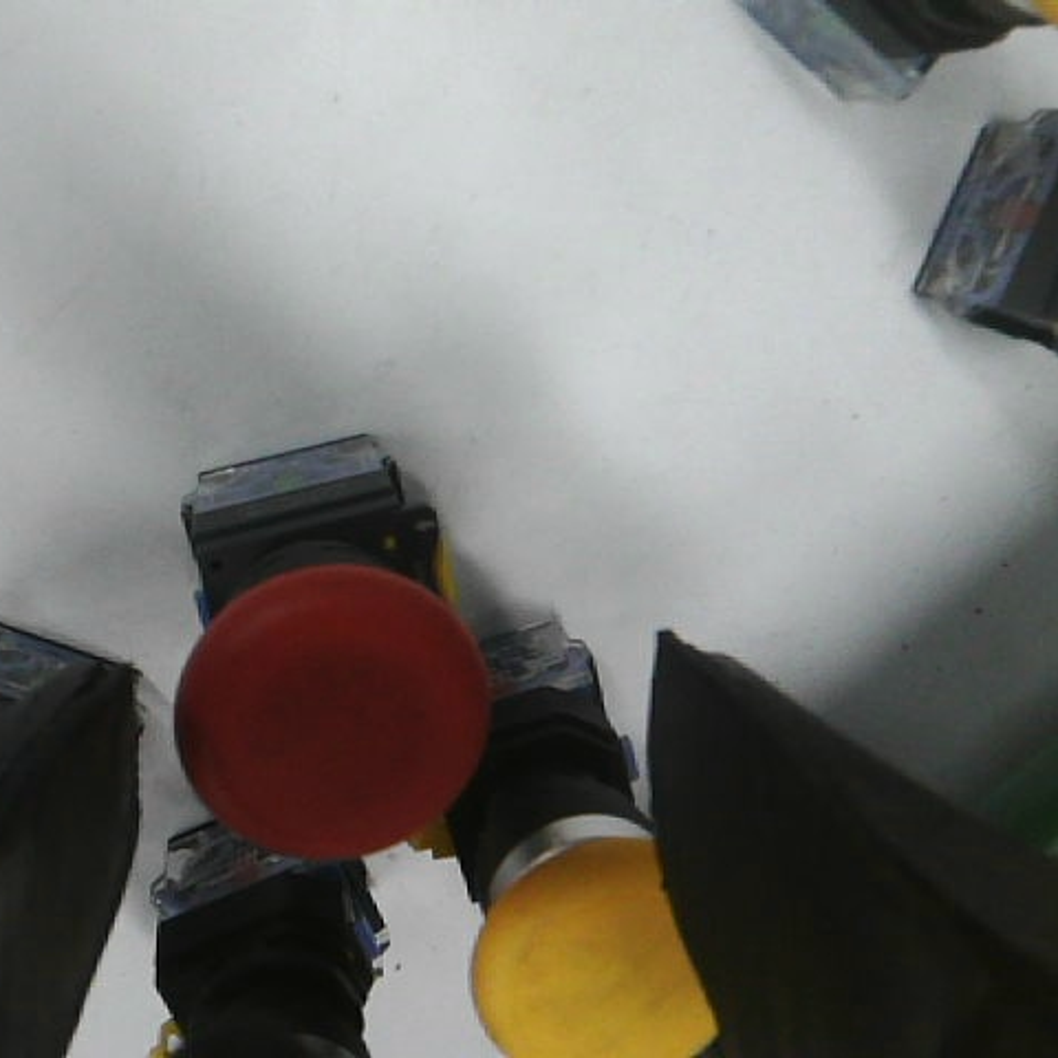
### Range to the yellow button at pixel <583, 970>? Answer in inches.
5.6 inches

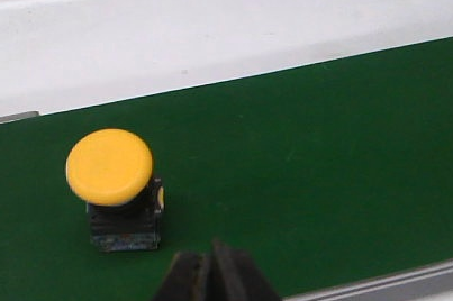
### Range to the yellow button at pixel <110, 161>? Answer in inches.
9.7 inches

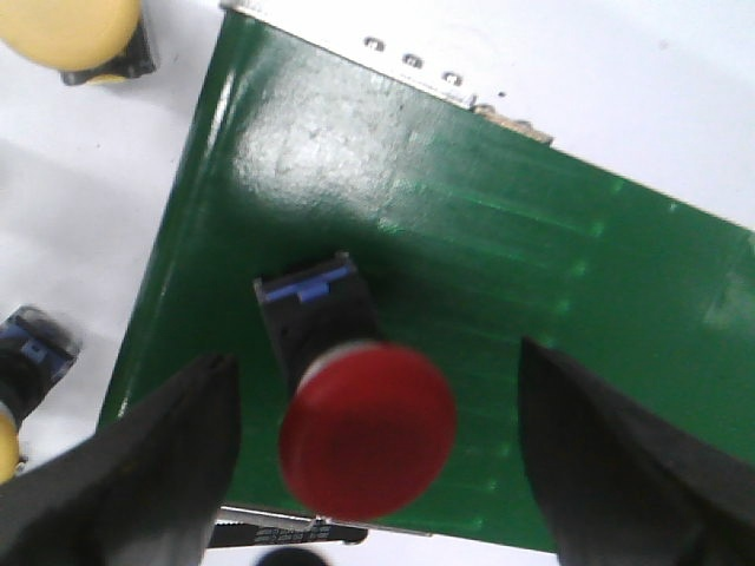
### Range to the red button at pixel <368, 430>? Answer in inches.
5.0 inches

